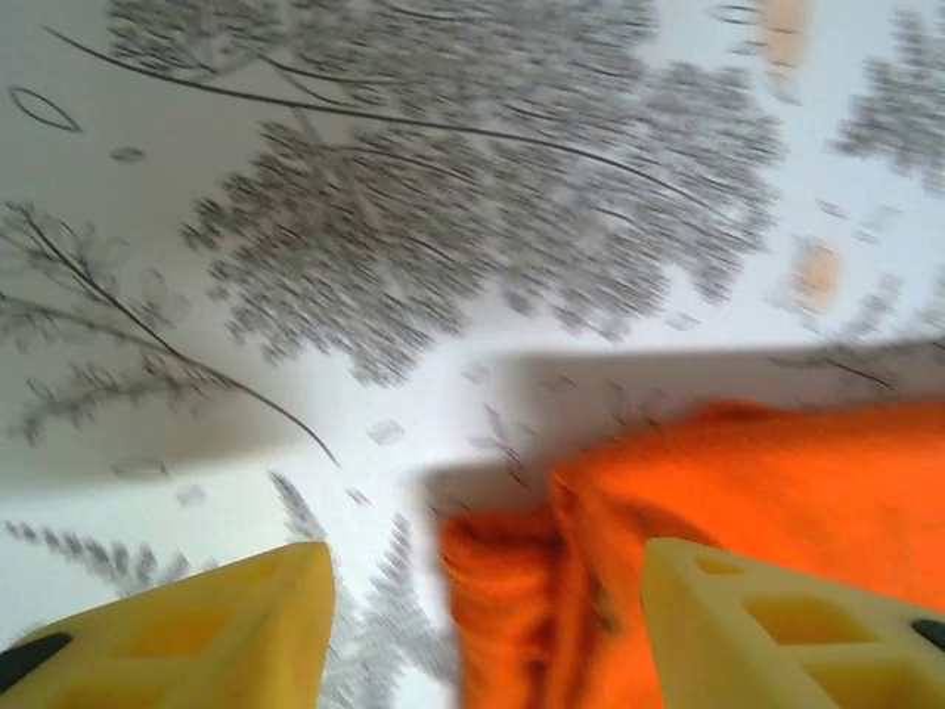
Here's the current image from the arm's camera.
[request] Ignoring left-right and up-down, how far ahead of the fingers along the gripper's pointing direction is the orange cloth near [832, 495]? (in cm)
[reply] 4.0 centimeters
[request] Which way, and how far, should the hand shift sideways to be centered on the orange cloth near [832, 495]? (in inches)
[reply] Right: 3.3 inches
